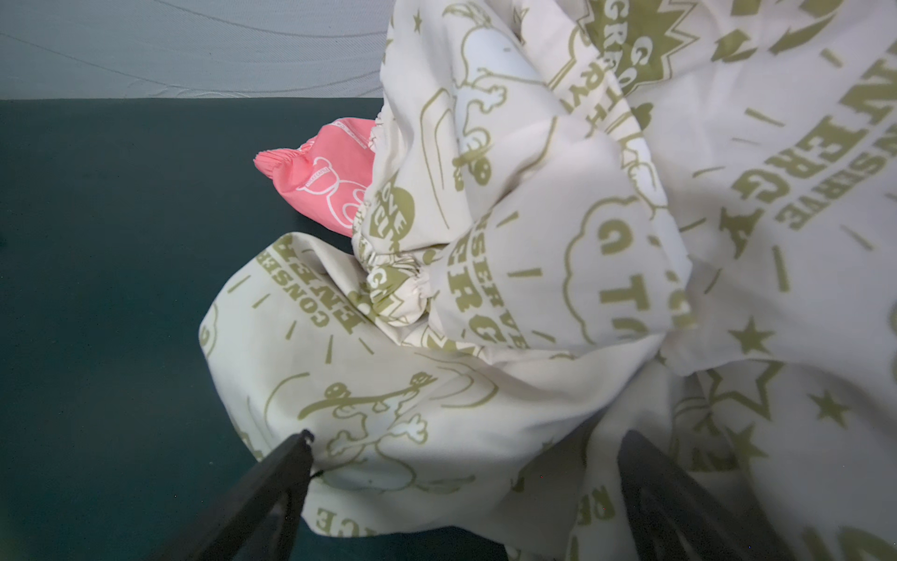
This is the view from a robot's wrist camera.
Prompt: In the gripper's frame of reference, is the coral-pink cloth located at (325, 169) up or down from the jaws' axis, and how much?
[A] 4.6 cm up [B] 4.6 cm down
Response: [A] 4.6 cm up

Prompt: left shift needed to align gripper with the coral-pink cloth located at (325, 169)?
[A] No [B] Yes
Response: [B] Yes

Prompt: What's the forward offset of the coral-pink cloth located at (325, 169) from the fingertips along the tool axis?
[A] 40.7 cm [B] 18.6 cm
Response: [B] 18.6 cm

